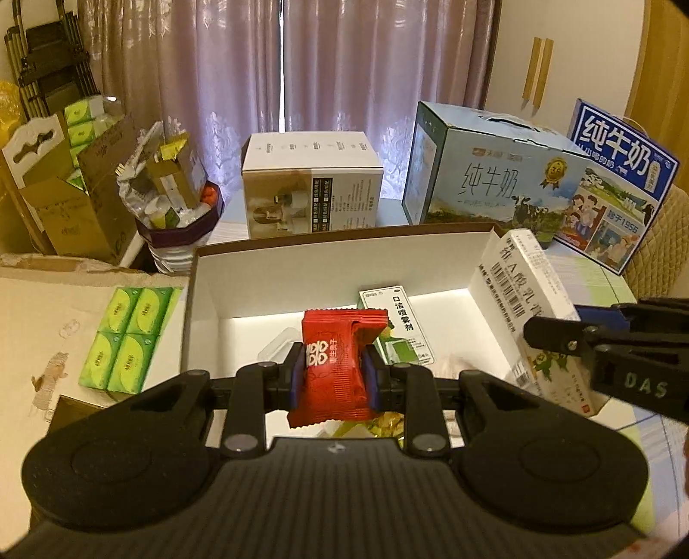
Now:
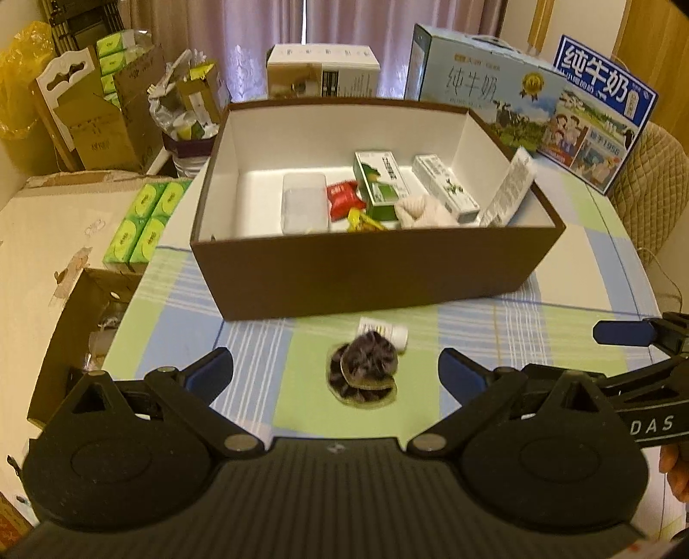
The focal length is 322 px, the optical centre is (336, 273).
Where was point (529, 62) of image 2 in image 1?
[553, 145]
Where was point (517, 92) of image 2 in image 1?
[538, 183]
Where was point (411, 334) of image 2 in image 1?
hidden
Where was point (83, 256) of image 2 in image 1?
[59, 363]
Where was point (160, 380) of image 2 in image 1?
on the gripper
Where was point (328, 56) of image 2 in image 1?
[317, 154]
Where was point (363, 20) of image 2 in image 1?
[344, 81]
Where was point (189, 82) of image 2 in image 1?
[160, 163]
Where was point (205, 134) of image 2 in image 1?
[180, 222]
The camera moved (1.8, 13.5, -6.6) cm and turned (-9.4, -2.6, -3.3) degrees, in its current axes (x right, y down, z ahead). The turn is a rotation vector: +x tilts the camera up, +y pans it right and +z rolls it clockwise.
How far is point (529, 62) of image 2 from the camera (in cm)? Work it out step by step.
Match in image 1: (553, 145)
Lens distortion: too large to triangulate
Depth ≈ 38.6 cm
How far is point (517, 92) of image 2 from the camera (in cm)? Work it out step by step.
Match in image 1: (538, 183)
Lens distortion: too large to triangulate
Depth ≈ 43.4 cm
